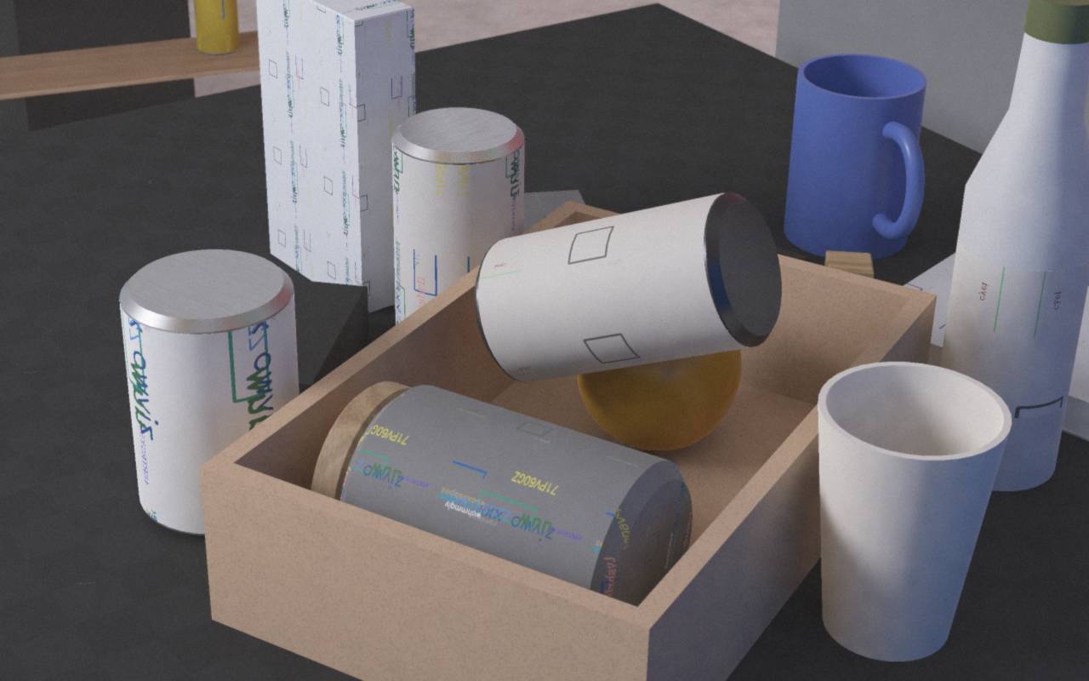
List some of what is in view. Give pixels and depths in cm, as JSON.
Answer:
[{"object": "cup", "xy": [902, 501], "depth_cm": 71.2}, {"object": "can", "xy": [452, 197], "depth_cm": 90.9}]

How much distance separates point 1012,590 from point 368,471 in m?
0.284

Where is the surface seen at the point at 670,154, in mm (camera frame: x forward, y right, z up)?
(1215, 82, 121)

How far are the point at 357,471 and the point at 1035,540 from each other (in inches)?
12.28

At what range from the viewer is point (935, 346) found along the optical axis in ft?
3.127

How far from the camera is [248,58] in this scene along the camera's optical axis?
2.887 meters

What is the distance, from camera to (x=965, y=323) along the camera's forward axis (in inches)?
33.30

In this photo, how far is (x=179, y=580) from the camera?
31.39 inches

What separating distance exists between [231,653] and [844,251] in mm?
477

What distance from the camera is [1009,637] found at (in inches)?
30.51

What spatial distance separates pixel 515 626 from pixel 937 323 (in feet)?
1.237

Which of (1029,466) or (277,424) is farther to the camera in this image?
(1029,466)

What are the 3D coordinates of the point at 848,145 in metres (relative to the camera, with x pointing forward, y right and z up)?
(1.050, 0.171, 0.110)

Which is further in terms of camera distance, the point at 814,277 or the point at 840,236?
the point at 840,236

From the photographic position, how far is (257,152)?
1203 mm

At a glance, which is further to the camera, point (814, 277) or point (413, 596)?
point (814, 277)

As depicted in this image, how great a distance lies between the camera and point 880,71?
1.096 metres

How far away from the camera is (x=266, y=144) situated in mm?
1039
